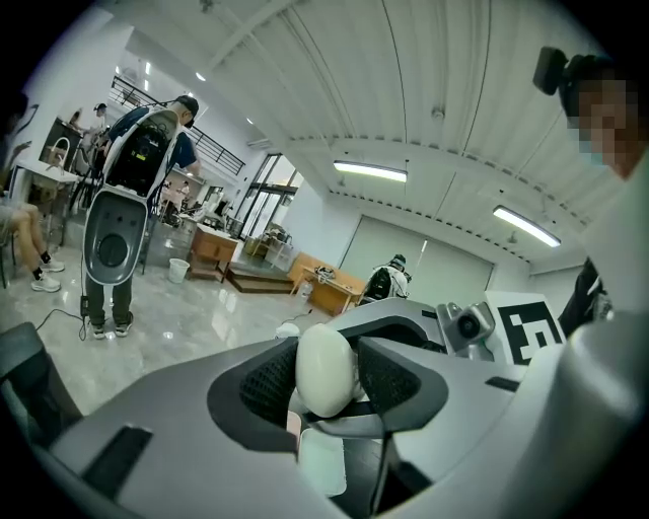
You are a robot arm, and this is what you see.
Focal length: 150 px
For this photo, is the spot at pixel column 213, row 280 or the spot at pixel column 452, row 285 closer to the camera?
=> That's the spot at pixel column 213, row 280.
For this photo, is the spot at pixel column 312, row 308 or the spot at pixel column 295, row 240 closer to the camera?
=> That's the spot at pixel column 312, row 308.
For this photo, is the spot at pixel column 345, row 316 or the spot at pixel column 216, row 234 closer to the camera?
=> That's the spot at pixel column 345, row 316.
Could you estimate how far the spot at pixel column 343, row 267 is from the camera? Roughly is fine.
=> The depth is 3.9 m.
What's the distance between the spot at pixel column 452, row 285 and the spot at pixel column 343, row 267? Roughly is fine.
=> 2.6 m or so.
